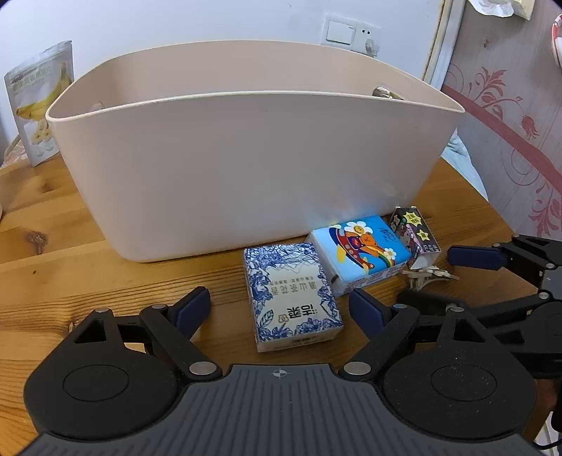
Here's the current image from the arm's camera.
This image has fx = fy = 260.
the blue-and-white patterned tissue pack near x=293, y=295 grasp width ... 4.8 cm
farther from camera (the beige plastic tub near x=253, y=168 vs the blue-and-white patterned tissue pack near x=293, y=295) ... The blue-and-white patterned tissue pack
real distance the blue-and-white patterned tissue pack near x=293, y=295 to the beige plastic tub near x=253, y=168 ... 7.3 cm
